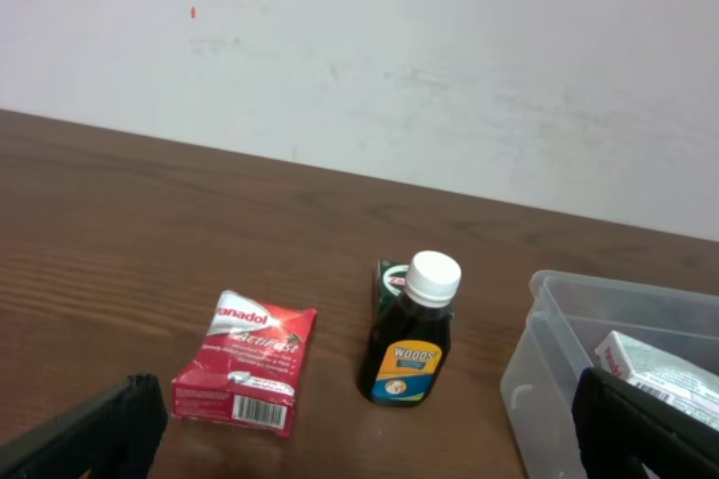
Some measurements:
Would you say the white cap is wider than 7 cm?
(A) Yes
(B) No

B

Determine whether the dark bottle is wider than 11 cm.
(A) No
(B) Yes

A

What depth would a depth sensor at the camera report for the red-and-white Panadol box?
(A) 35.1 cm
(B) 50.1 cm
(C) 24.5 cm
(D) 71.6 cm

C

